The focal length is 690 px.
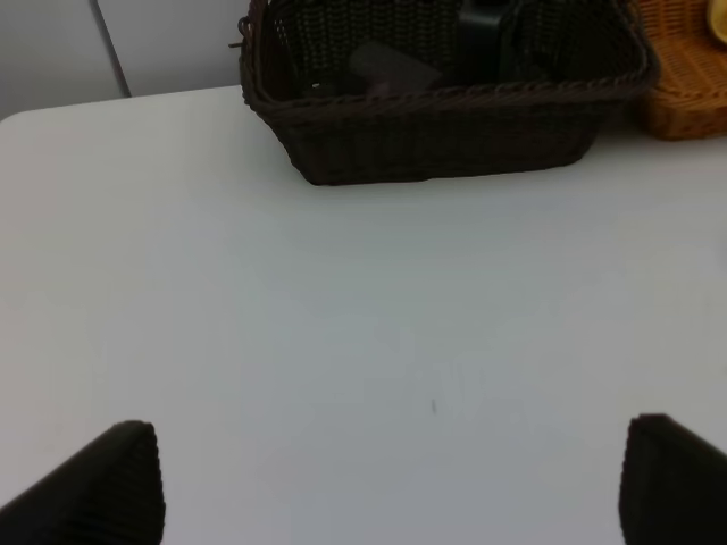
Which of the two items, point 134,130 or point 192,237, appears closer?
point 192,237

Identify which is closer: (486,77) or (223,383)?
(223,383)

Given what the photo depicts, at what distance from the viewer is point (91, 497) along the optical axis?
95 mm

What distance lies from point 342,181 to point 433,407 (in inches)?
8.25

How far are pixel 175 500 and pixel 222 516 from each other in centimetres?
28.7

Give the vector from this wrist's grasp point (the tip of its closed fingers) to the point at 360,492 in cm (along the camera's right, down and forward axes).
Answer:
(-0.9, 9.2, 26.7)

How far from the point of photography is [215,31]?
67.8 cm

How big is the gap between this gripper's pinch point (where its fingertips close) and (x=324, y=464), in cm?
29.1

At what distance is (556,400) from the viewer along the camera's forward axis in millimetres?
429

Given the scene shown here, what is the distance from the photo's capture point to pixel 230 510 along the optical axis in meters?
0.39

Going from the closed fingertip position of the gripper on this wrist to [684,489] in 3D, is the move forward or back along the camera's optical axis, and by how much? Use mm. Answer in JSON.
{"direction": "back", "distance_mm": 26}

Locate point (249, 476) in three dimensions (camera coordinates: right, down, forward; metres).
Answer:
(-0.070, 0.115, 0.398)

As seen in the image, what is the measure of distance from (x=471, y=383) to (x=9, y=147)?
45.6 cm

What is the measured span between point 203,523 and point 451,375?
171 mm

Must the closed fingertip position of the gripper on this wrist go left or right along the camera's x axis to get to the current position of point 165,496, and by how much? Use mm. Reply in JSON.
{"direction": "left", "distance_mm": 37}

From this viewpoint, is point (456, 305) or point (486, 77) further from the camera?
point (486, 77)

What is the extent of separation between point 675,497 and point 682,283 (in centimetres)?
43.0

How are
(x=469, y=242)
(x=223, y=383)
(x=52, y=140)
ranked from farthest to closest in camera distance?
(x=52, y=140) → (x=469, y=242) → (x=223, y=383)

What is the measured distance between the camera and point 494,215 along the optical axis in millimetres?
534

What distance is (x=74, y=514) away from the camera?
0.296ft

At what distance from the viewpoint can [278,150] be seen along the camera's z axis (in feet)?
1.94

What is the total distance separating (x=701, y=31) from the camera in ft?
2.24

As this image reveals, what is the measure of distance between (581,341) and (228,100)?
1.280ft

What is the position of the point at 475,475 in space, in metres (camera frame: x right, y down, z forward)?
(0.060, 0.114, 0.397)

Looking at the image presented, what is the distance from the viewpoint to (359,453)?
0.41 metres

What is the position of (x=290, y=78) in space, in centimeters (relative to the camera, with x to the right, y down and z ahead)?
(-7.2, -17.7, 61.8)

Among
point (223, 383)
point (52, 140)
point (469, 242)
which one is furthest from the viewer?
point (52, 140)
